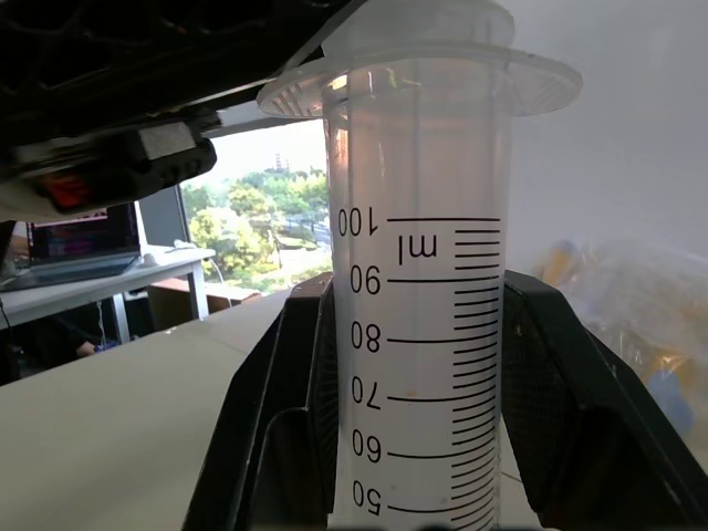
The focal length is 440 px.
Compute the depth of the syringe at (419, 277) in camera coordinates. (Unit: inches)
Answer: Its depth is about 3 in.
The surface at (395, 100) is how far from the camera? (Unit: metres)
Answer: Roughly 0.07 m.
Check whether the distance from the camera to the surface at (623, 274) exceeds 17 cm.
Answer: Yes
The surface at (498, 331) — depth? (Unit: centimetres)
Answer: Roughly 8 cm.
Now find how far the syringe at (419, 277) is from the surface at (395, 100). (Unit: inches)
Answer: Roughly 1 in.
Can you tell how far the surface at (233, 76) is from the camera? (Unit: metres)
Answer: 0.07 m or so.
